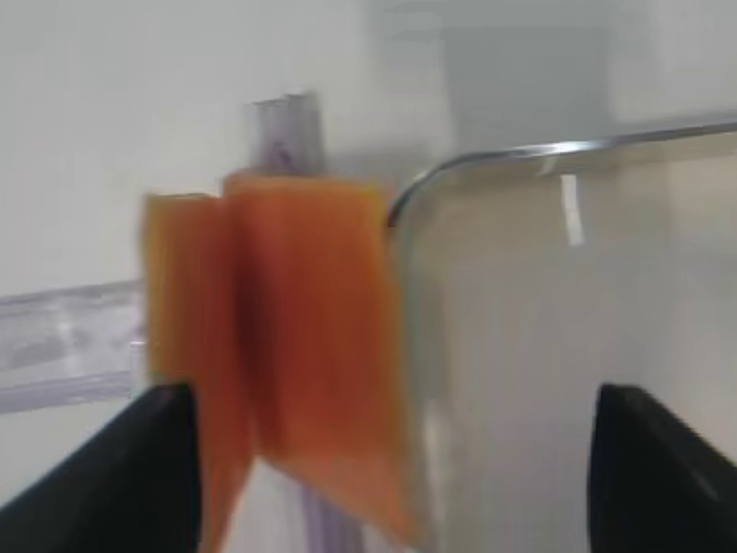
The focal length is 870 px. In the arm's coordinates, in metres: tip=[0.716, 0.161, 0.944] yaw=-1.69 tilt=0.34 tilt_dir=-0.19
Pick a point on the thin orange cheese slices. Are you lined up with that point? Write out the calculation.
Thin orange cheese slices: at (292, 365)
Spot straight below the gripper: (384, 333)
Error right in the picture ≈ -0.023 m
Error up in the picture ≈ -0.013 m
Picture right, in the arm's axes = (cos(yaw), sin(yaw)) = (cos(-1.69), sin(-1.69)) = (-0.119, -0.993)
Picture up, in the arm's axes = (-sin(yaw), cos(yaw)) = (0.993, -0.119)
Move = error right × picture right + error up × picture up = -0.023 × (-0.119, -0.993) + (-0.013) × (0.993, -0.119) = (-0.010, 0.024) m
Goal = tip + move = (0.716, 0.161) + (-0.010, 0.024) = (0.706, 0.185) m
Distance to move = √((-0.010)² + 0.024²) = 0.026 m
Lined up (within 0.02 m)? 0.026 ≥ 0.02, so no
